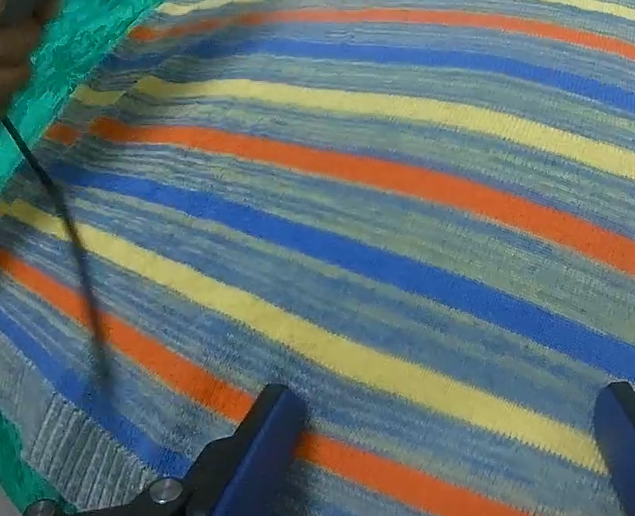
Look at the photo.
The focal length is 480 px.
Query: Quick one: depth of the surface at (466, 208)?
Result: 11.9 centimeters
Query: How much further away from here is the surface at (52, 201) than the surface at (360, 351)?
Result: 8.6 centimeters
Query: Where along the depth axis is the striped sweater @ (437, 166), counting from the camera?
Result: 12.9 centimeters
